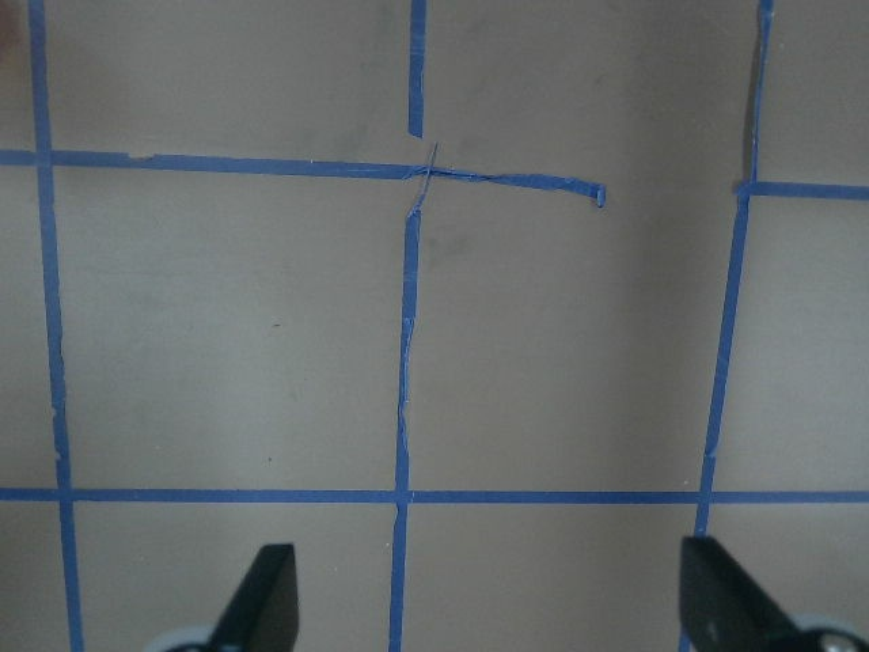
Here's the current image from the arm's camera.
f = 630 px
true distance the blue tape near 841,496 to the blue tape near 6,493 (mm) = 640
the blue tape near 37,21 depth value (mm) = 395
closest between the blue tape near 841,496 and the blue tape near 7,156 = blue tape near 7,156
